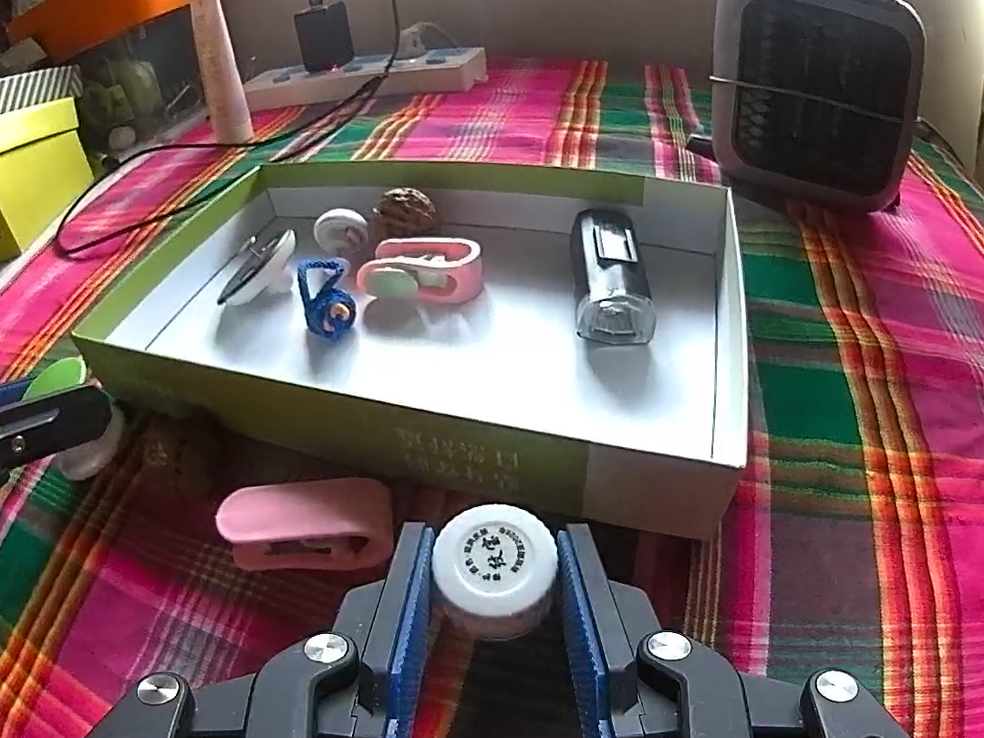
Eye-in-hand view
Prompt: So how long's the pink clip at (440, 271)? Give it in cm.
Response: 5.0 cm

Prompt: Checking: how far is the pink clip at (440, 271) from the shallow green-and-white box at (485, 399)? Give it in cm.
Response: 5.8 cm

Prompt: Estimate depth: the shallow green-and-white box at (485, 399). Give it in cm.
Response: 18.7 cm

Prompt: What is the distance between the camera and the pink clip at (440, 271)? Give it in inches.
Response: 8.3 in

